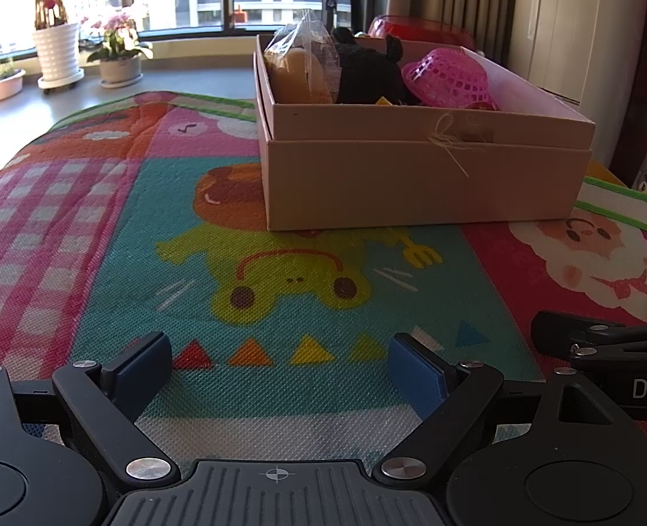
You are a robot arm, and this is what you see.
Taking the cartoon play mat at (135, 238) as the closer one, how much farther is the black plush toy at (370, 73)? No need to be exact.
The black plush toy at (370, 73) is farther from the camera than the cartoon play mat at (135, 238) by 8 cm.

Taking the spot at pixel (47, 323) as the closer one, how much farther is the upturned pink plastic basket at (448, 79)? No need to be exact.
The upturned pink plastic basket at (448, 79) is farther from the camera than the spot at pixel (47, 323) by 14 cm.

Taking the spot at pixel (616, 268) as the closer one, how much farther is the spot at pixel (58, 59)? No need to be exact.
The spot at pixel (58, 59) is farther from the camera than the spot at pixel (616, 268) by 179 cm.

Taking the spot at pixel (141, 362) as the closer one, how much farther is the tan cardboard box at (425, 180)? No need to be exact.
The tan cardboard box at (425, 180) is farther from the camera than the spot at pixel (141, 362) by 10 cm.

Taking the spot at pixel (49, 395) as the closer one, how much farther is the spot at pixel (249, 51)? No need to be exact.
The spot at pixel (249, 51) is farther from the camera than the spot at pixel (49, 395) by 236 cm.

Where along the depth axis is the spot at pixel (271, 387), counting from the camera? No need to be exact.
From the lens, the spot at pixel (271, 387) is about 15 cm away.

